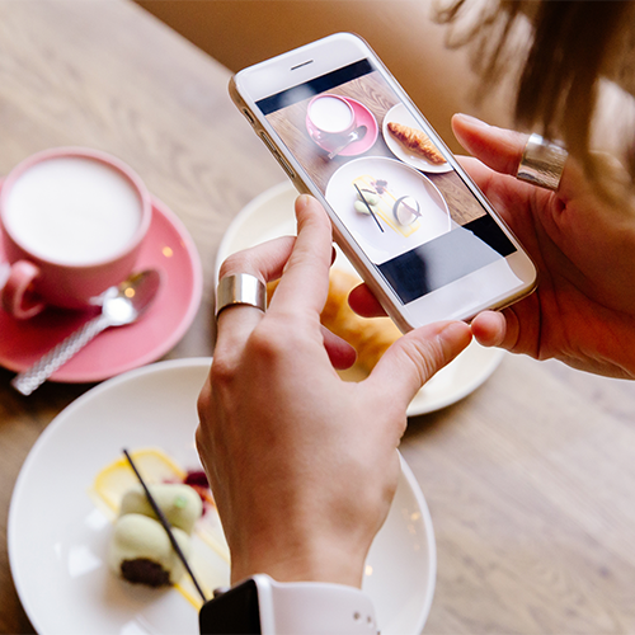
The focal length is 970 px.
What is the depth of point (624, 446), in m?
0.583
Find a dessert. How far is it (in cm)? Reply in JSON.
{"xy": [150, 535], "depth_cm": 48.4}
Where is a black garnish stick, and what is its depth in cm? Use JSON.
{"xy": [165, 525], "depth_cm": 49.2}
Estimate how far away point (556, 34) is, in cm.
32.7
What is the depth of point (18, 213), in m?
0.507
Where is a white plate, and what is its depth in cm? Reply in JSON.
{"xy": [282, 222], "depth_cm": 60.1}
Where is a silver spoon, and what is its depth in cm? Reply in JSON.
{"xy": [109, 315], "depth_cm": 54.4}
